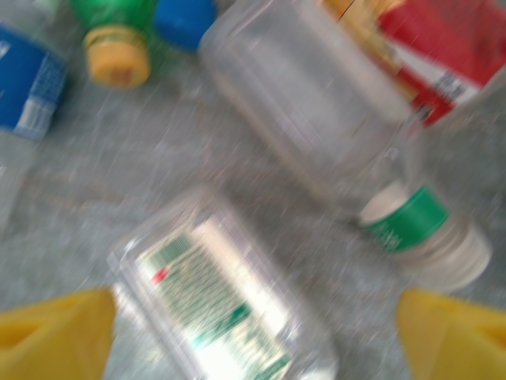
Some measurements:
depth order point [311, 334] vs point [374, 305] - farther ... point [374, 305]
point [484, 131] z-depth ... 17.9 cm
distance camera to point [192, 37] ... 16.1 cm
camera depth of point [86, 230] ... 19.0 cm
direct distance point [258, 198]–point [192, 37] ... 9.5 cm
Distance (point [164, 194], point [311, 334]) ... 11.4 cm
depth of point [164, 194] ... 18.8 cm
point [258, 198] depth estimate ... 18.5 cm
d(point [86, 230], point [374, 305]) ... 17.7 cm
